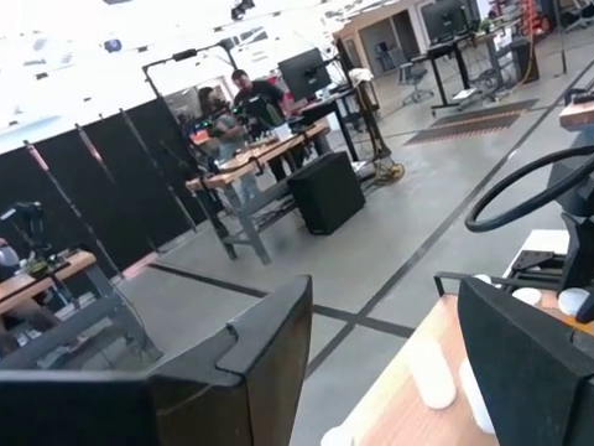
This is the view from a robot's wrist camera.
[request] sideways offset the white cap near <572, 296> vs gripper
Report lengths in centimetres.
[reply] I'd say 17.7 cm to the right.
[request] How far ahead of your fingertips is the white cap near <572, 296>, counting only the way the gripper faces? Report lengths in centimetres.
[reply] Around 20.9 cm to go.
